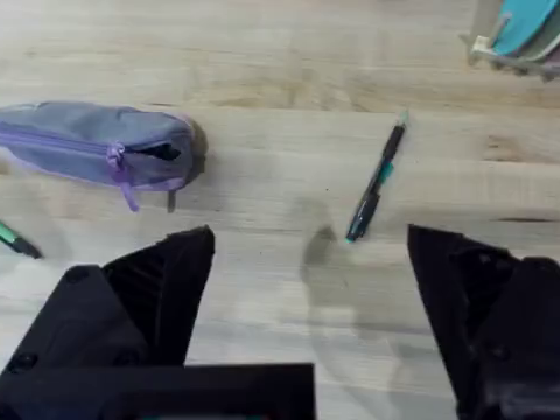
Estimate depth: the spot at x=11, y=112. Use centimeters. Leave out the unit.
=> 42.9
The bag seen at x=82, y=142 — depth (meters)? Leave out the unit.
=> 0.395
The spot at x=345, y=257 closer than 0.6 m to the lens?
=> Yes
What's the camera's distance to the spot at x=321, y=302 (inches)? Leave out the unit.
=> 17.3
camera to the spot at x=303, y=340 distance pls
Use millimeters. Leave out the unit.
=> 440
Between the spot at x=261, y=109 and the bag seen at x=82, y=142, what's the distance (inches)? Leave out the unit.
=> 7.1
